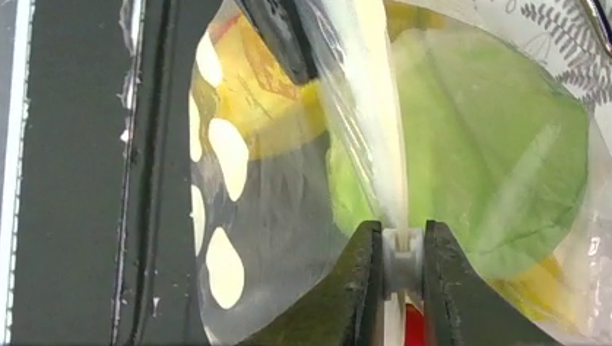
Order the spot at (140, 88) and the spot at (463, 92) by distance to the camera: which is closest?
the spot at (463, 92)
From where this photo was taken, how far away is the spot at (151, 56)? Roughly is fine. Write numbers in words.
three hundred seventy-one millimetres
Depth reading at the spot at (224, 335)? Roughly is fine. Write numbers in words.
two hundred twenty millimetres
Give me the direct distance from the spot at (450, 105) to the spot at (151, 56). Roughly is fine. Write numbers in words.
two hundred thirty-six millimetres
